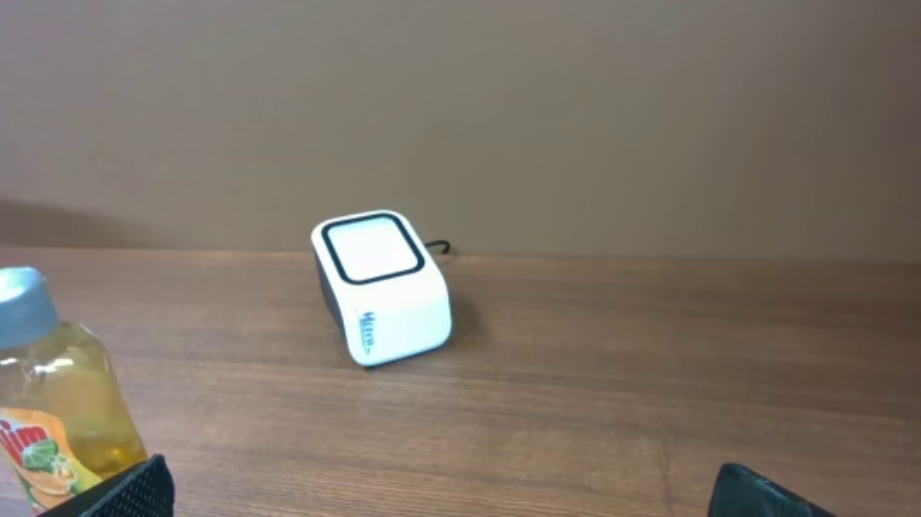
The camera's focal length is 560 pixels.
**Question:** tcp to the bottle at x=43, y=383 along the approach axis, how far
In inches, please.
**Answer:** about 5.1 in

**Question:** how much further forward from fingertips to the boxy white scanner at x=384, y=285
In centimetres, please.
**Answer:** about 32.9 cm

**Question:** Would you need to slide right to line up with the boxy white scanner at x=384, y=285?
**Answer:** no

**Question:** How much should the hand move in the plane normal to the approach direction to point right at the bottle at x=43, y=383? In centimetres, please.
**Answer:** left 17.5 cm, down 6.9 cm

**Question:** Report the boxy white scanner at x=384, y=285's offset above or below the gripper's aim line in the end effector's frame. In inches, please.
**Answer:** down 4.4 in

